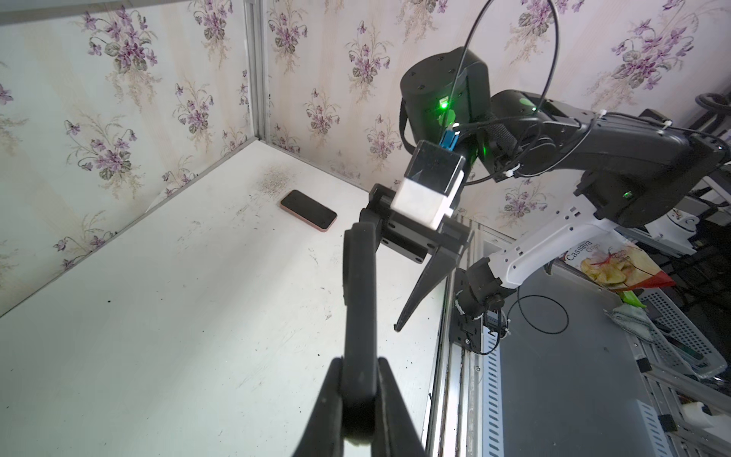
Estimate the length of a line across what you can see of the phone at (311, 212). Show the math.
Real size ≈ 14.9 cm
Edges: (285, 196), (331, 224)
Size in the image = √((331 − 285)² + (224 − 196)²) = 54 px
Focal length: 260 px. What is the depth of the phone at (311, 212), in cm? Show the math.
Depth = focal length × real size / size in the image = 260 × 14.9 / 54 = 71.7 cm
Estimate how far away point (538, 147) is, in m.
0.239
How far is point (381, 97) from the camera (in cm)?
72.5
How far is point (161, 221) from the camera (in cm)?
58.6
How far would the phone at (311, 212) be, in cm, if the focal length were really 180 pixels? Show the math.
Depth = focal length × real size / size in the image = 180 × 14.9 / 54 = 49.7 cm
